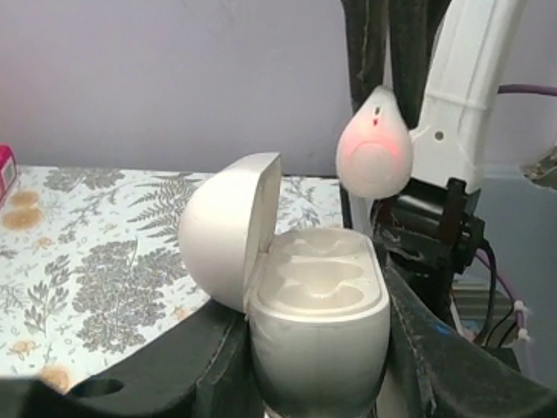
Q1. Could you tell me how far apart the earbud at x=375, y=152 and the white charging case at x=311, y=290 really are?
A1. ~3.4 centimetres.

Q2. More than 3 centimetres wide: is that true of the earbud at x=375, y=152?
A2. No.

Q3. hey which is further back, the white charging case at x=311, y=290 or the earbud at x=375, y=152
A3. The earbud.

